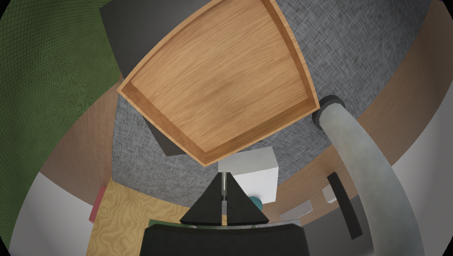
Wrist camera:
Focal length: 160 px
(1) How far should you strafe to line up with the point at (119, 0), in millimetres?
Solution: Left: 174 mm.
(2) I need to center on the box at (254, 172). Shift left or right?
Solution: Right.
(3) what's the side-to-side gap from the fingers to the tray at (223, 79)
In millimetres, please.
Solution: Left: 1 mm.
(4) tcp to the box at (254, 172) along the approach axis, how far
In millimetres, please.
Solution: About 127 mm.
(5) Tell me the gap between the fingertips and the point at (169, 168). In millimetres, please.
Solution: About 345 mm.
